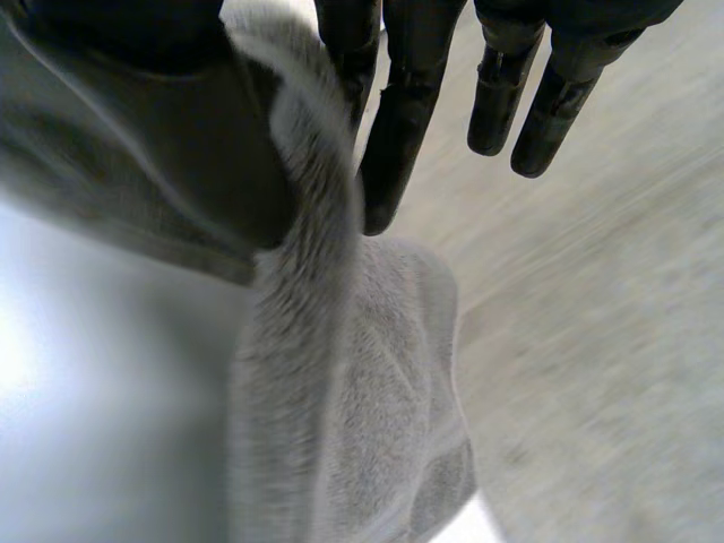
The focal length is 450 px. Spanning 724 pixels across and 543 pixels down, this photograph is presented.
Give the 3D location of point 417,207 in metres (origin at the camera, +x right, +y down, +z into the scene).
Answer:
(0.102, -0.102, 0.759)

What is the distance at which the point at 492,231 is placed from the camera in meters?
0.678

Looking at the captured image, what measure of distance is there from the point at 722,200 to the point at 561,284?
0.207 meters

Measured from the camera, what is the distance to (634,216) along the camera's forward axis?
1.905ft

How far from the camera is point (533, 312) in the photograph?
0.618m

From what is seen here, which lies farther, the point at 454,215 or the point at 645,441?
the point at 454,215

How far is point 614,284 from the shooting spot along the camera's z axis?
57.3 centimetres

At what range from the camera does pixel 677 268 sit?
0.541 m

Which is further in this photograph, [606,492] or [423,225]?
[423,225]

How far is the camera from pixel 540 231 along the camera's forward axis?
0.641 meters

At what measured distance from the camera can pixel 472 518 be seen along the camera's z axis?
1.792 ft

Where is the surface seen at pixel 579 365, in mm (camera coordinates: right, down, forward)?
(286, 127, 571)

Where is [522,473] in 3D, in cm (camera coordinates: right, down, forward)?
(21.3, 26.7, 57.5)

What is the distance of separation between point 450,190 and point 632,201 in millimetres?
261

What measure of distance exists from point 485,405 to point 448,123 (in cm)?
46.7

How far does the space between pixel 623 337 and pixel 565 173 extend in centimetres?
24.3

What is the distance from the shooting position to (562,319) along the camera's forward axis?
1.956 feet

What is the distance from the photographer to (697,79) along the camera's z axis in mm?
583

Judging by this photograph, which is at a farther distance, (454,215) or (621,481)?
(454,215)

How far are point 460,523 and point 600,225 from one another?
1.380ft

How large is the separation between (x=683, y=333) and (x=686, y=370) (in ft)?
0.142
